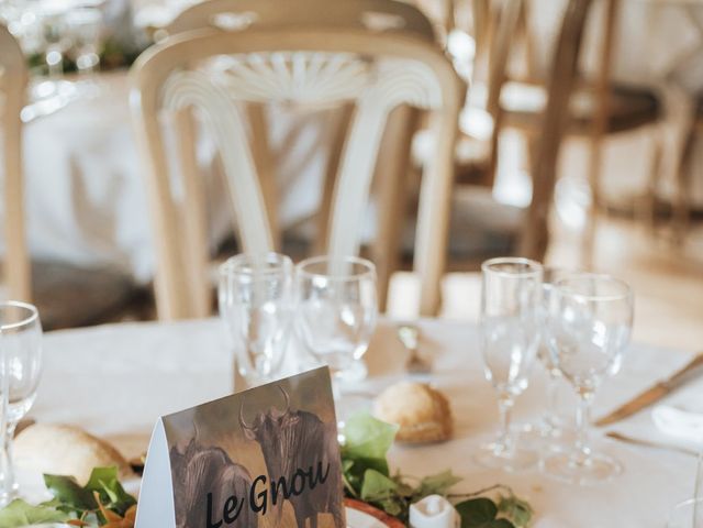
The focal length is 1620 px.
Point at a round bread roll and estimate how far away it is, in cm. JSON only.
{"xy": [66, 452], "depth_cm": 127.9}
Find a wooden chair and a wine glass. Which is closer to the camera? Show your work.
Wooden chair: pixel (292, 85), depth ≈ 213.0 cm
Wine glass: pixel (509, 348), depth ≈ 136.5 cm
Depths: 136.5 < 213.0
Closer: wine glass
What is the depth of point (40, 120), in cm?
254.5
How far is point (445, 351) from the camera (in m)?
1.595
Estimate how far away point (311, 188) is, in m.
2.906
